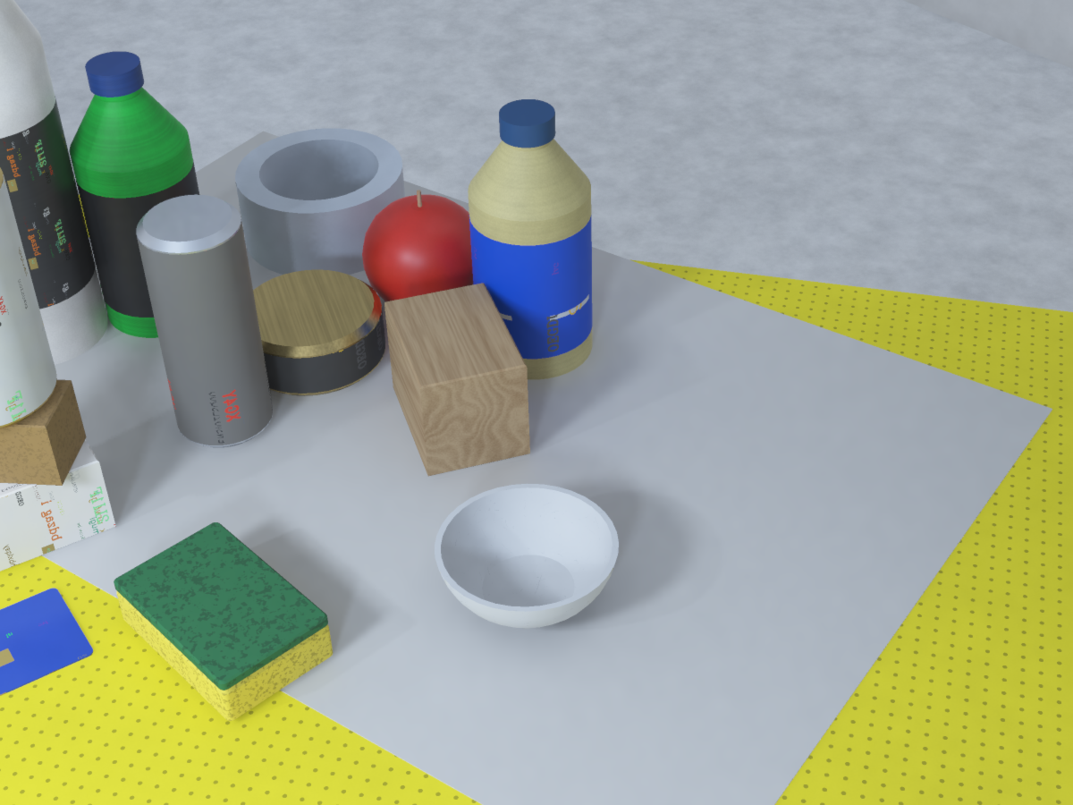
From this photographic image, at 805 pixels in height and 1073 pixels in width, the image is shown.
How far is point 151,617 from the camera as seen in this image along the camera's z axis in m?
0.746

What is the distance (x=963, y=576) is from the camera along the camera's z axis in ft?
2.596

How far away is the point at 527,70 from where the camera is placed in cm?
322.6

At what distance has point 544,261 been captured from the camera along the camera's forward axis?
874 mm

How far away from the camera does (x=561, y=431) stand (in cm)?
88.7

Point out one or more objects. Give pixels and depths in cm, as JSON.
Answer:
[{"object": "bottle", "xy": [535, 241], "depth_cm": 86.5}, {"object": "sponge", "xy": [223, 619], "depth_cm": 74.3}]

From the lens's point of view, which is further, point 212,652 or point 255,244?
point 255,244

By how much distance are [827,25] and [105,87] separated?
2.674 metres

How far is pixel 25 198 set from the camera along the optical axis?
881mm

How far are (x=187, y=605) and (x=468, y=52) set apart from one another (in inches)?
105.17

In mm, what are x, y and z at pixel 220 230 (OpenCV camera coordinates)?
(-159, -86, 808)

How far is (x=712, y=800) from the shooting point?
2.261 ft

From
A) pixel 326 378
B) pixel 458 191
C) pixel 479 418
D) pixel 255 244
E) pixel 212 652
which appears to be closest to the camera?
pixel 212 652

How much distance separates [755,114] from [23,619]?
2.458 m

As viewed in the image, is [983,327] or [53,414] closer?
[53,414]

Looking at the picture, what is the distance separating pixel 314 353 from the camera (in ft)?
2.939

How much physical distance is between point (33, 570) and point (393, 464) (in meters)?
0.193

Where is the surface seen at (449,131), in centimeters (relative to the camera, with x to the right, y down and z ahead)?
(-16.5, -51.1, 303.6)
